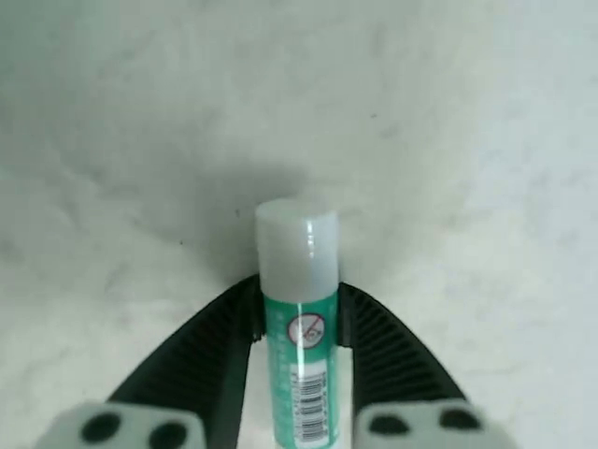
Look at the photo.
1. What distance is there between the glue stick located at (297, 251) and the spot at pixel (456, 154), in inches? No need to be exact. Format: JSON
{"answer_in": 2}
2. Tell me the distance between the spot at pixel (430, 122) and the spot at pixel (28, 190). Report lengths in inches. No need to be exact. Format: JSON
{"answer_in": 5}
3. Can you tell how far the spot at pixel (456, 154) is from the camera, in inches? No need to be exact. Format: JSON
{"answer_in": 5}
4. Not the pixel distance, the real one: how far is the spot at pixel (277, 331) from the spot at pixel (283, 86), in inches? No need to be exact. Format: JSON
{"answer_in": 3}
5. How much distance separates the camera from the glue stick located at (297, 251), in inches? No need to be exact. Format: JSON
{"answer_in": 4}
